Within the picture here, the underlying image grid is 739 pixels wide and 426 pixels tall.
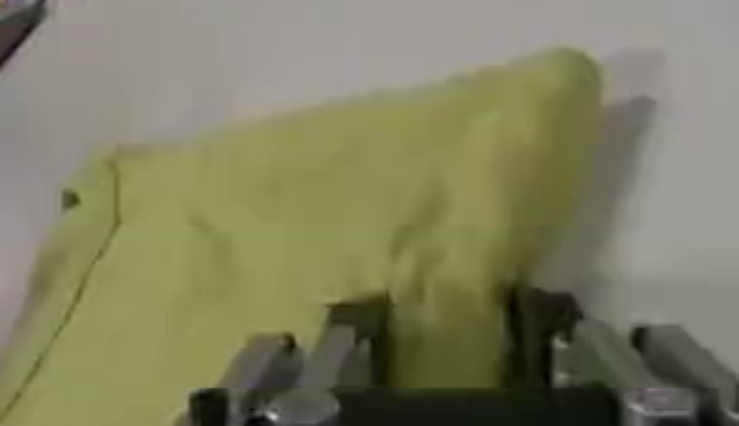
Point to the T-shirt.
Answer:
(303, 270)

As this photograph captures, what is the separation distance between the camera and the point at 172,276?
33.9 centimetres

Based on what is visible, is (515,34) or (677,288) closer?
(677,288)

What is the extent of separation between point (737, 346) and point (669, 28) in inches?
5.12

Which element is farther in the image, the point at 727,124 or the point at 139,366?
the point at 139,366

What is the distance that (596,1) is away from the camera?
0.315m

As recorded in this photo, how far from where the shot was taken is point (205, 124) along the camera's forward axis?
451 mm

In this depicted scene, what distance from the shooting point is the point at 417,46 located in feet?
1.229

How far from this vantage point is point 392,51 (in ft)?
1.259

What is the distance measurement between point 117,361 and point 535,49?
0.201 metres

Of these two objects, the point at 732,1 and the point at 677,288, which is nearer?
the point at 677,288

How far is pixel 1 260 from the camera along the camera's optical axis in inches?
19.49

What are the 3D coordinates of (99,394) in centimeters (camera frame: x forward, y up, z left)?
(32.8, -6.7, 10.0)

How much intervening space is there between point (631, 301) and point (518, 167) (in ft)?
0.162

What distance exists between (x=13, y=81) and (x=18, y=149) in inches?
6.79

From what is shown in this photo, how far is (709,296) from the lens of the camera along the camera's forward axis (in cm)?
20.5

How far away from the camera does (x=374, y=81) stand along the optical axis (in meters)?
0.375

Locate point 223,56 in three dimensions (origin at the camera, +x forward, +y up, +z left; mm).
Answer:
(503, 94, 87)
